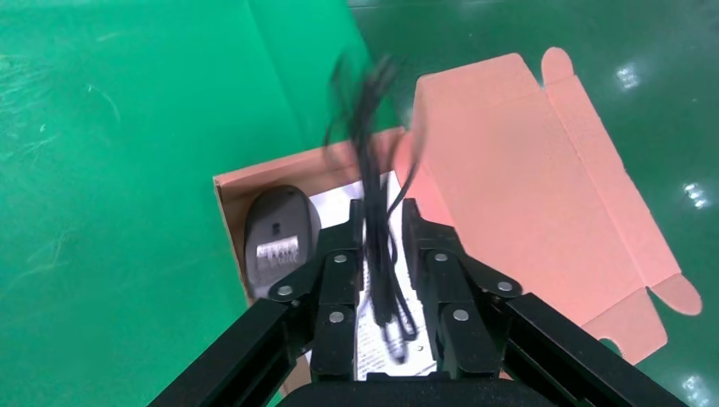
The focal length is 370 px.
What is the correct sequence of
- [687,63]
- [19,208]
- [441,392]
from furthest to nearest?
[687,63], [19,208], [441,392]

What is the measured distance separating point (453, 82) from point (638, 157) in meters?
0.248

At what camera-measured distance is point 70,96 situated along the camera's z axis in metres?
0.308

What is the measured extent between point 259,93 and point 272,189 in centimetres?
12.3

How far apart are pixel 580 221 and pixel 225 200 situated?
333 mm

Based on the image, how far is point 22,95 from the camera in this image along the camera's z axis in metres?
0.298

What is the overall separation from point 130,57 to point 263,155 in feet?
0.484

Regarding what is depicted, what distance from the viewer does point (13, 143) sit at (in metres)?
0.286

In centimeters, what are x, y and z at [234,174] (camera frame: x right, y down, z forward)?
(-9.5, -2.5, 27.5)

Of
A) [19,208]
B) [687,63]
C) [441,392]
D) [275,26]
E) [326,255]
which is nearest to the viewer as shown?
[441,392]

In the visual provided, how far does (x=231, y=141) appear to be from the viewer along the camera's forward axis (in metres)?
0.337

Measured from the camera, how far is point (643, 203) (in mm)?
402

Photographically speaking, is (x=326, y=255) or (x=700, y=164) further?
(x=700, y=164)

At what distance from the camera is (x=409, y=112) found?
0.361 metres

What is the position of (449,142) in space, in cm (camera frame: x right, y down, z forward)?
(8.2, -6.1, 34.4)

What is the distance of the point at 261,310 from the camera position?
0.091 metres

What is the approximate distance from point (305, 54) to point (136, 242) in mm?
241

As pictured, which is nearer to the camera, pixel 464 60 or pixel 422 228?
pixel 422 228

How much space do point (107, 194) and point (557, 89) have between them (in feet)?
1.499

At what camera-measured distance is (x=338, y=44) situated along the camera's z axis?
1.312ft

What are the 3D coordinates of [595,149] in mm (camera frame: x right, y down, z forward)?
(255, -63, 401)

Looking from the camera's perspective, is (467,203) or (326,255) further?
(467,203)

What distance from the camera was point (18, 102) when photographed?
0.295 m
